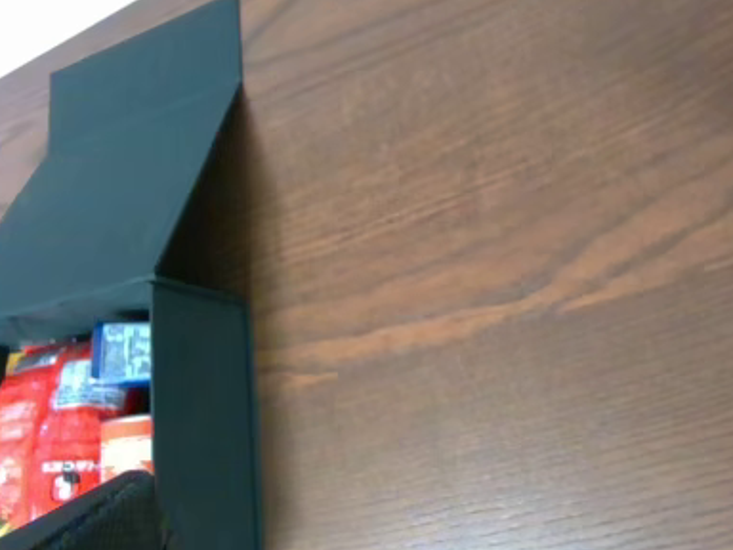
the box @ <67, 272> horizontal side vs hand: left
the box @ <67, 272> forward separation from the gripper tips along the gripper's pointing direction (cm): 27.4
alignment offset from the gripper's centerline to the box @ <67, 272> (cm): left by 23.9, down by 7.6
